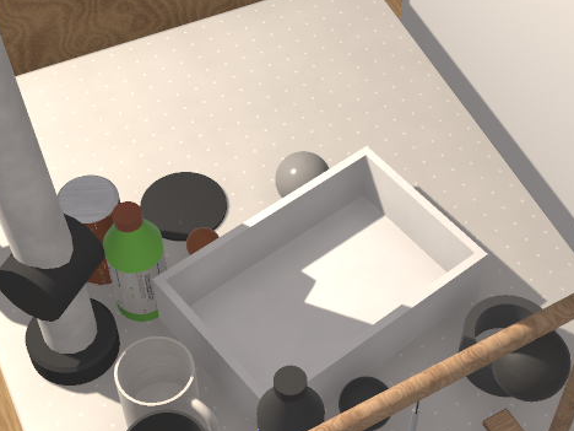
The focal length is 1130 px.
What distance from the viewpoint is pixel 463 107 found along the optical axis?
145.5 centimetres

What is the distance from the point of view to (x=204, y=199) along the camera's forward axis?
1.359 m

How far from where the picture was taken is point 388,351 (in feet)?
3.968

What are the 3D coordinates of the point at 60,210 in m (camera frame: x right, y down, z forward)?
(-0.209, -0.004, 1.057)

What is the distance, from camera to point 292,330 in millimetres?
1243

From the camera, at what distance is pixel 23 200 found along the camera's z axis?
1.001m

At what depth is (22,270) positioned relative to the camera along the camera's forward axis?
106.8 cm

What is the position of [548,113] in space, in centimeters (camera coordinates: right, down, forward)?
(33.1, -12.9, 142.9)

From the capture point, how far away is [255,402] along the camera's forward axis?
1.126m

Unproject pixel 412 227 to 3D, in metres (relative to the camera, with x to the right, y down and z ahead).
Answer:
(0.145, 0.014, 1.303)

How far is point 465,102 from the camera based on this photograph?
1644 millimetres

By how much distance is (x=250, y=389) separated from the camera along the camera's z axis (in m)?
1.118
